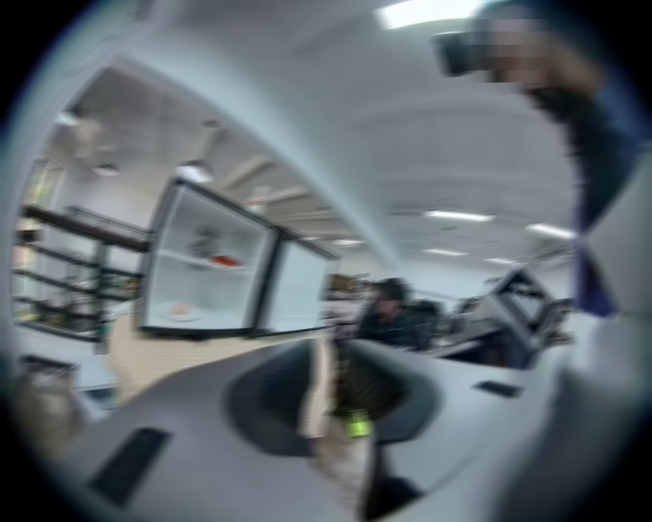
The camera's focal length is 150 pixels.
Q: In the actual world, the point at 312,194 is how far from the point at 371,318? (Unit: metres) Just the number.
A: 1.80
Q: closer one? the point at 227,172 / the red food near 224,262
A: red food near 224,262
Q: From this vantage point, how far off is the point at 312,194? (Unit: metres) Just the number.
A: 2.09
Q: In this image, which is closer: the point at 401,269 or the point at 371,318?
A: point at 371,318
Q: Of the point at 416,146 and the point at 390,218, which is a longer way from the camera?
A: point at 390,218
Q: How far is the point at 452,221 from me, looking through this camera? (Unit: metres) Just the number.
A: 3.66
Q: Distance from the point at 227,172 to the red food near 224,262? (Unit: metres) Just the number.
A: 5.11
